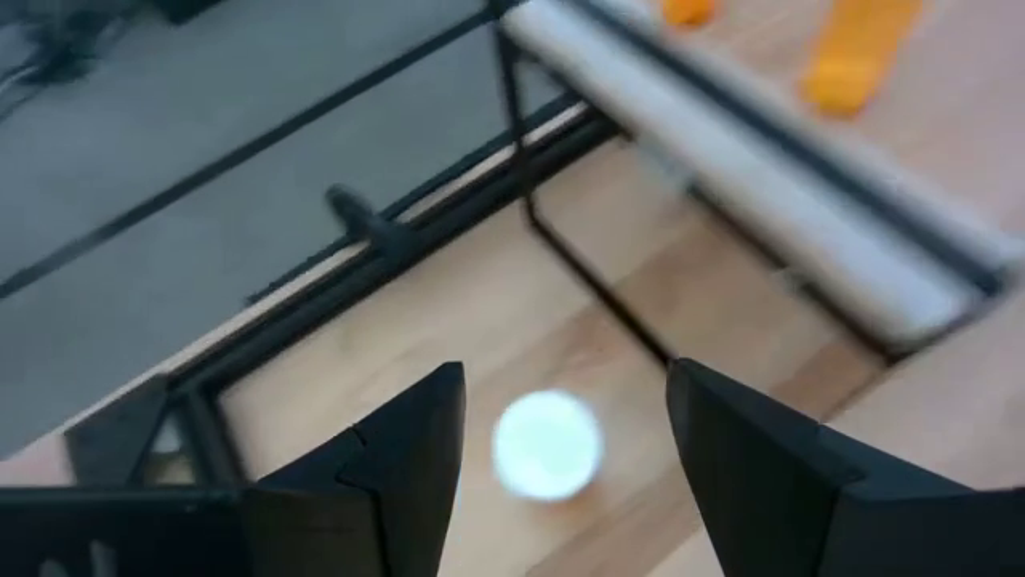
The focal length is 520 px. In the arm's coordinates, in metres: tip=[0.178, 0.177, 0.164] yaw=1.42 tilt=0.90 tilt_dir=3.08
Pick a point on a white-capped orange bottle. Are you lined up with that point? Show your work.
White-capped orange bottle: pixel (548, 446)
Spot straight below the gripper: (576, 490)
Gap right in the image ≈ -0.011 m
Gap up in the image ≈ 0.017 m
Image right, in the arm's axes = (cos(yaw), sin(yaw)) = (cos(1.42), sin(1.42)) = (0.150, 0.989)
Image up, in the arm's axes = (-sin(yaw), cos(yaw)) = (-0.989, 0.150)
Move = gap right · image right + gap up · image up = -0.011 · (0.150, 0.989) + 0.017 · (-0.989, 0.150) = (-0.018, -0.008) m
New position = tip + move = (0.178, 0.177) + (-0.018, -0.008) = (0.160, 0.169) m
Length of the move = √((-0.018)² + (-0.008)²) = 0.01970 m
Lined up (within 0.02 m)? 0.01970 < 0.02, so yes
